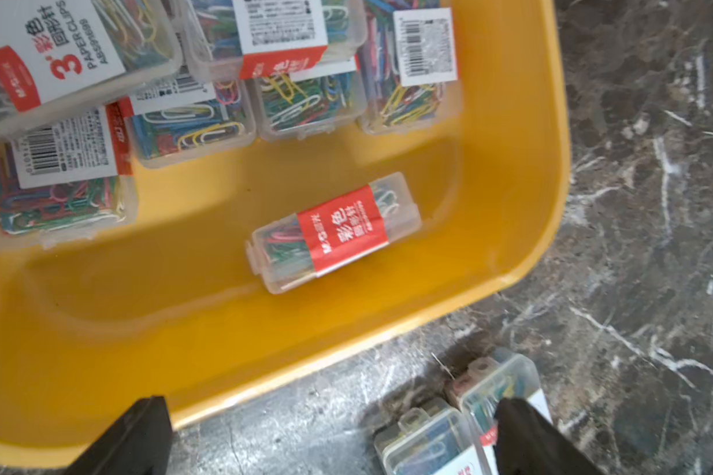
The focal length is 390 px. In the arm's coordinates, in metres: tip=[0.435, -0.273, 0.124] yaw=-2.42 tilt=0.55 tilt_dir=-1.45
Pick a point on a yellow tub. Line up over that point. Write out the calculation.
Yellow tub: at (9, 347)
Spot straight below the gripper: (283, 336)
Error right in the picture: about -0.094 m
Error up in the picture: about 0.001 m
Picture right, in the arm's axes = (cos(yaw), sin(yaw)) = (cos(-2.42), sin(-2.42)) = (-0.751, -0.661)
Picture up, in the arm's axes = (-sin(yaw), cos(yaw)) = (0.661, -0.751)
Move = error right * picture right + error up * picture up = -0.094 * (-0.751, -0.661) + 0.001 * (0.661, -0.751) = (0.071, 0.061) m
Target = tip + move = (0.435, -0.273) + (0.071, 0.061) = (0.506, -0.212) m
Distance to move = sqrt(0.071^2 + 0.061^2) = 0.094 m
Lined up before the move (within 0.02 m)? 0.094 >= 0.02, so no
